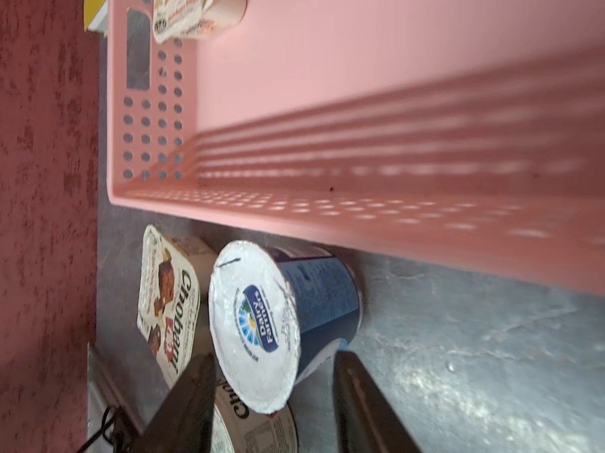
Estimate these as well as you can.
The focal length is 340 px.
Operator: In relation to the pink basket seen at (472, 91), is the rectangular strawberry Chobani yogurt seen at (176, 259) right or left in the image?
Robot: left
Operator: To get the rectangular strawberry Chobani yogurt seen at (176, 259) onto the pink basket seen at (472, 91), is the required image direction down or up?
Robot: up
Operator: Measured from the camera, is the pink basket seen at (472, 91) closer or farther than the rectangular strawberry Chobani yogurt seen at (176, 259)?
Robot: closer
